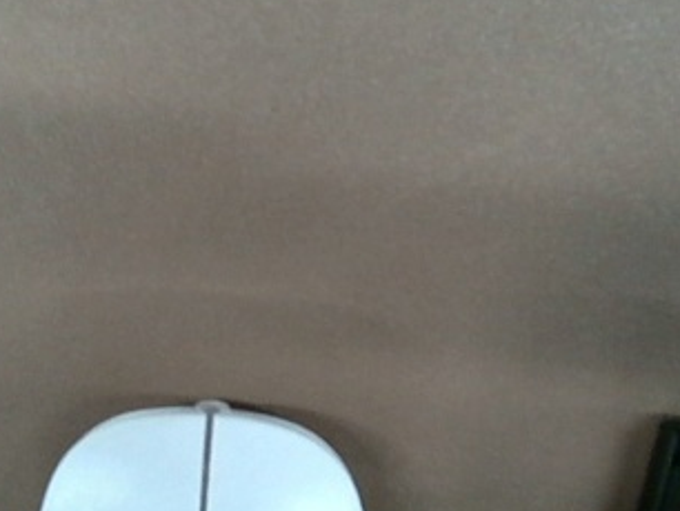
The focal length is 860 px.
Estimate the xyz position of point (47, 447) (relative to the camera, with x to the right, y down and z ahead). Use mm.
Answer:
(-51, 34, 145)

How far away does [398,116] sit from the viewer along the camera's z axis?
0.458 ft

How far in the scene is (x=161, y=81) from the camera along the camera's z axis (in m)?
0.14

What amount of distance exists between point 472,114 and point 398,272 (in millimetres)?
28

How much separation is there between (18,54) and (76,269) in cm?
3.6

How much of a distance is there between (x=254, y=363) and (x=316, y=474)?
2.3cm

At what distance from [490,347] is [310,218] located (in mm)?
37

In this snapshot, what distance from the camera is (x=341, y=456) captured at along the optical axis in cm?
14.8

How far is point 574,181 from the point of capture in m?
0.14

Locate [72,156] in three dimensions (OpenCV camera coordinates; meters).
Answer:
(-0.044, -0.016, 0.137)

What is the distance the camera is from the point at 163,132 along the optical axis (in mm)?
138

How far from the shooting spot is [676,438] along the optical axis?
146 millimetres

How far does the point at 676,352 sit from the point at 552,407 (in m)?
0.02

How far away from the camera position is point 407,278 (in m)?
0.14

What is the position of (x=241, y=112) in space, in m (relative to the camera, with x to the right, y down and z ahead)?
(-0.016, -0.023, 0.138)

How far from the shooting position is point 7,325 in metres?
0.14

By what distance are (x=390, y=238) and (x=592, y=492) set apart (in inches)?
2.24

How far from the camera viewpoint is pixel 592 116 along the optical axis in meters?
0.14
